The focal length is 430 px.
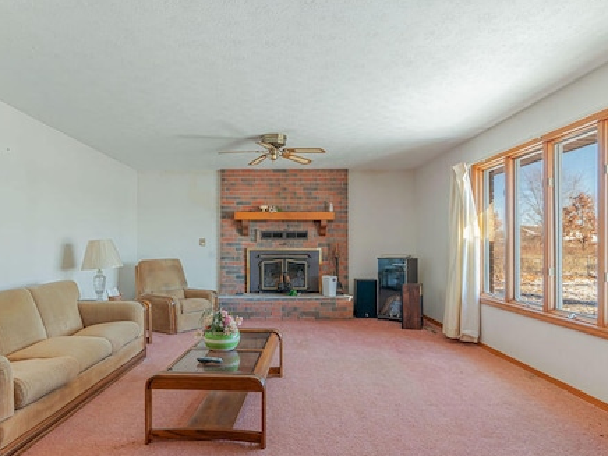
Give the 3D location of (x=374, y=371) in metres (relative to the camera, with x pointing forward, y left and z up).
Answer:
(3.79, -0.62, -1.28)

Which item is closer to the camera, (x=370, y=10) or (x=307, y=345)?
(x=370, y=10)

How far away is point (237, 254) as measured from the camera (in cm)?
680

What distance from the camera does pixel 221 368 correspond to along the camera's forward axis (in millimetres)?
2590

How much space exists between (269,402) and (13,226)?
2.74 m

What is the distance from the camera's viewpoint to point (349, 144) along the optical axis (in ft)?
17.1

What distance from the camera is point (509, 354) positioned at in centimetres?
424

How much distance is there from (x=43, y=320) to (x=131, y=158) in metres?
2.97

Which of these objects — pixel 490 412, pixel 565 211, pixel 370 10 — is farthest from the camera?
pixel 565 211

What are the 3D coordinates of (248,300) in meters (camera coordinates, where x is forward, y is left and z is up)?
(6.36, 0.84, -1.10)

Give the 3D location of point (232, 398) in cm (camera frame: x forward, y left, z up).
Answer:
(295, 51, -121)

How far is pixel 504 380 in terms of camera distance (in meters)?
3.63

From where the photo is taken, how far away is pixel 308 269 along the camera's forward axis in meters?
6.88

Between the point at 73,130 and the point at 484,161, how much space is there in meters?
4.42

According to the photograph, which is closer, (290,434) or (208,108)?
(290,434)

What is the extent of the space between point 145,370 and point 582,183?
3968 mm

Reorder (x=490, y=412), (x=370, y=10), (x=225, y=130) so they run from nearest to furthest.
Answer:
(x=370, y=10)
(x=490, y=412)
(x=225, y=130)

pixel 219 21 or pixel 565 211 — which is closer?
pixel 219 21

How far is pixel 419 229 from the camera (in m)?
6.90

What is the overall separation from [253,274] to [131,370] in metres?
3.25

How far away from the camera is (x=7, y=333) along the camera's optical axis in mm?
2873

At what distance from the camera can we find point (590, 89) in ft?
10.6

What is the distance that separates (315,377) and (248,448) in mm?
1318
